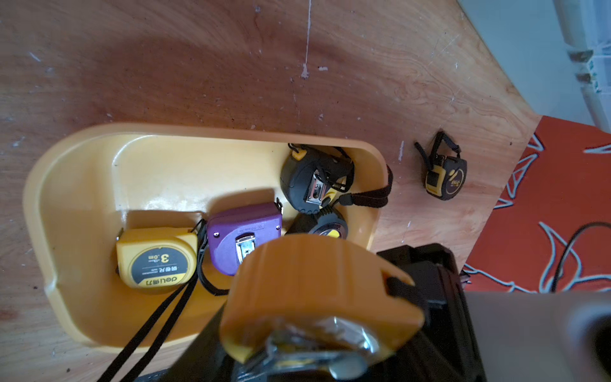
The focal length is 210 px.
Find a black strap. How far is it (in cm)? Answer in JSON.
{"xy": [374, 198], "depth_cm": 21.6}
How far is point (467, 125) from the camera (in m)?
0.348
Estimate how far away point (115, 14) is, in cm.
13.8
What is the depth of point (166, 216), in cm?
19.5
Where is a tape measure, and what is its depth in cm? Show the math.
Location: (446, 174)
Edge pixels: (436, 135), (451, 198)
Apparent size = √((451 - 436)² + (198 - 135)²) = 65 px
Real size ≈ 9.8 cm
Distance = focal length × real size / apparent size = 210 × 9.8 / 65 = 31.7 cm
